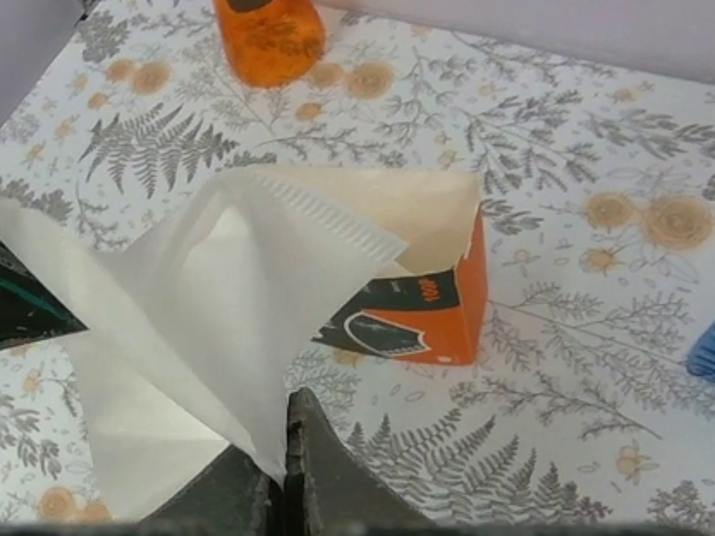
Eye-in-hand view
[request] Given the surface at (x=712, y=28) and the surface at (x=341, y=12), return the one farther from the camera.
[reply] surface at (x=341, y=12)
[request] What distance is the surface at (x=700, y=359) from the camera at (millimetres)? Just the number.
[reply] 403
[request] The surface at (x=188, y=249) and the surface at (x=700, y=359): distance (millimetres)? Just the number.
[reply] 360
